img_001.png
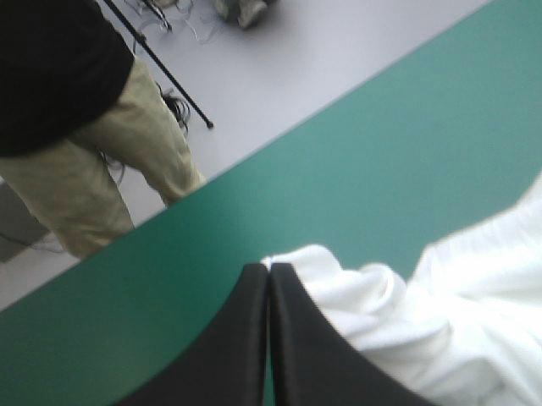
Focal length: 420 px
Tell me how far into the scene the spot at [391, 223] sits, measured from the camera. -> 536 mm
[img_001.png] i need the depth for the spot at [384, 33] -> 1934 mm
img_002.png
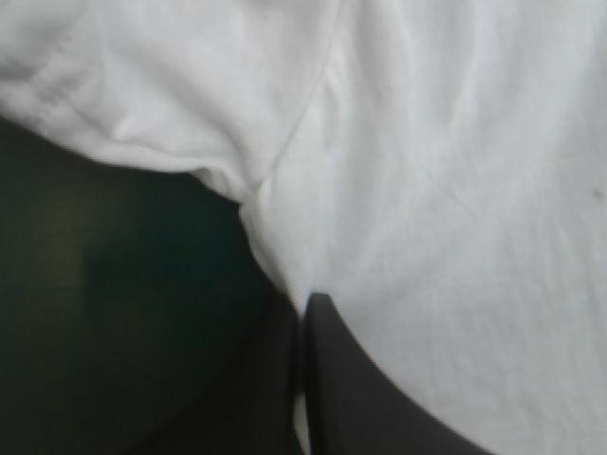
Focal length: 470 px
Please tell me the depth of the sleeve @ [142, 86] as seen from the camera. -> 104 mm
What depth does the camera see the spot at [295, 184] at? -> 114 mm
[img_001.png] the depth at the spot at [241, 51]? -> 2189 mm
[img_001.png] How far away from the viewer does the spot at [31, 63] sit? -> 647 mm
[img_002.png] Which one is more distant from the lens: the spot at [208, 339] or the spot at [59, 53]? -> the spot at [208, 339]
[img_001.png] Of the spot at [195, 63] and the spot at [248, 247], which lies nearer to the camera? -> the spot at [248, 247]
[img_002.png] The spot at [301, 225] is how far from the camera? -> 115 mm
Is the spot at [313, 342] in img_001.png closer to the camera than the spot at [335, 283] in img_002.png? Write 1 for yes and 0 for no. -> 1
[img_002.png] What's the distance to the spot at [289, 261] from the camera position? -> 115 mm
